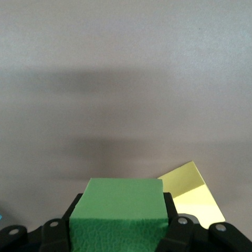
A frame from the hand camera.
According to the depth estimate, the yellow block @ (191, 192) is 236 millimetres from the camera.
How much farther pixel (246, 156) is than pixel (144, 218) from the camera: 164 millimetres.
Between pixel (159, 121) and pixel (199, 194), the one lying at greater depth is pixel (159, 121).
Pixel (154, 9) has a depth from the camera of 239 millimetres.
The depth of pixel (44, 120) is 297 millimetres.
